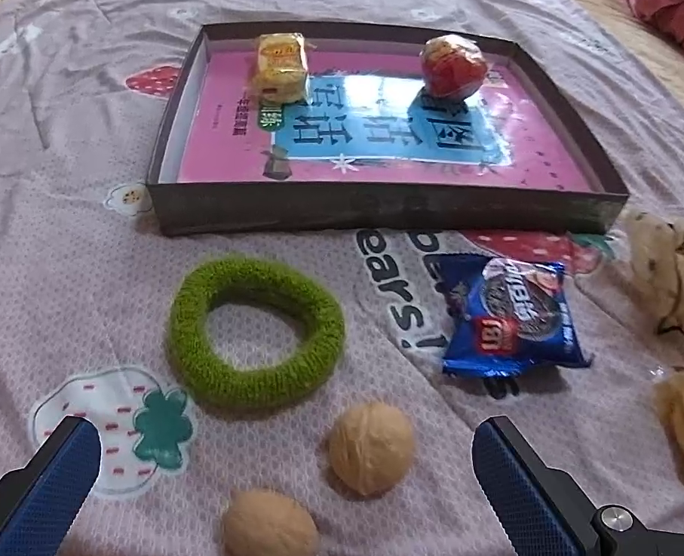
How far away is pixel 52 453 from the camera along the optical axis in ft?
0.276

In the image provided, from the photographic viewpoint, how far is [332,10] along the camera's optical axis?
45.7cm

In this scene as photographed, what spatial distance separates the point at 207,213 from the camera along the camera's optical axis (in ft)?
0.814

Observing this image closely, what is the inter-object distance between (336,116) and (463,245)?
0.460ft

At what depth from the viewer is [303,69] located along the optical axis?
0.328m

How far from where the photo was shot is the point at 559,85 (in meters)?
0.411

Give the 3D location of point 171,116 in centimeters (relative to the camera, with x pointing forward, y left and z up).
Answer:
(28.3, 11.1, 10.9)

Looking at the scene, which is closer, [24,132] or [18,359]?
[18,359]

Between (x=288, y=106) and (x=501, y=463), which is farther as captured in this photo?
(x=288, y=106)

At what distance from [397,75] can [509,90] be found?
106 mm

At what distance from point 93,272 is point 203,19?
1.138ft

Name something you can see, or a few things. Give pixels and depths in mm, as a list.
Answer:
- cream scrunchie (679, 281): 189 mm
- shallow dark tray (374, 213): 261 mm
- yellow snack pack (281, 66): 328 mm
- green scrunchie (257, 334): 213 mm
- blue cookie pack (513, 319): 204 mm
- red wrapped ball (453, 68): 322 mm

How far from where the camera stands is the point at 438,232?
0.896ft

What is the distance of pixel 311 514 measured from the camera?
160mm

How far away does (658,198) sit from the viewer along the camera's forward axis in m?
0.311

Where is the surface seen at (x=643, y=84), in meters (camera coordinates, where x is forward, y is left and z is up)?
(0.464, -0.390, 0.244)

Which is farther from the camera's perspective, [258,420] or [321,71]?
[321,71]

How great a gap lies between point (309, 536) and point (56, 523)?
0.093 m
